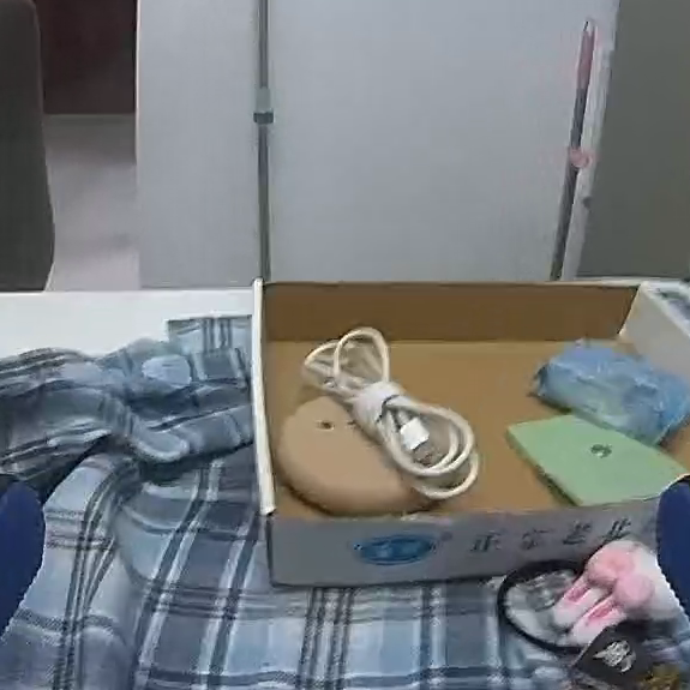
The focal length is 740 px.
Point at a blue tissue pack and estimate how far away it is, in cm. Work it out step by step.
Pixel: (603, 384)
Edge pixels: (602, 425), (632, 355)
Size in the image = sqrt((632 - 602)**2 + (425 - 355)**2) = 76 px
True size ~ 4.0 cm
Depth = focal length * true size / size in the image = 740 * 4.0 / 76 = 38.9 cm
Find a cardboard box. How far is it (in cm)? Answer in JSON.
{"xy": [469, 346], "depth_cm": 43.7}
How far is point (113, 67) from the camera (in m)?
3.832
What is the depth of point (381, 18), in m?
1.374
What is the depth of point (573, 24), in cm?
141.1
